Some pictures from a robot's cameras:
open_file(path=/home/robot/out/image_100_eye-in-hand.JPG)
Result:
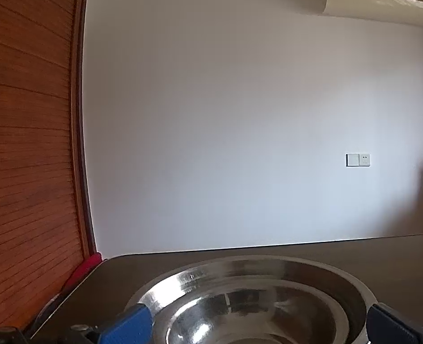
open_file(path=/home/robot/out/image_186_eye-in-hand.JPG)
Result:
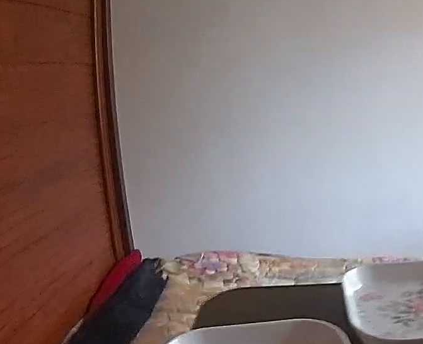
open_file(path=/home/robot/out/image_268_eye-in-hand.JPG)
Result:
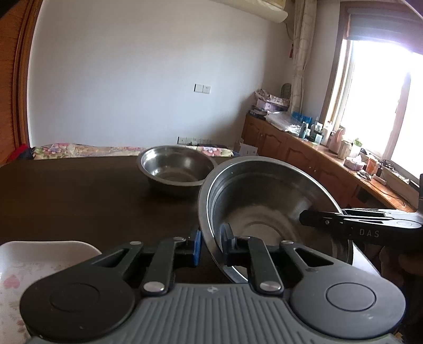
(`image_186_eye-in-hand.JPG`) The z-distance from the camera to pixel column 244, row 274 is 129cm.
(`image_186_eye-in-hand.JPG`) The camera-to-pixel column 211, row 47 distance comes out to 201cm.
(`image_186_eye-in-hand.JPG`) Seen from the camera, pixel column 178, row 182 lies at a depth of 217cm.
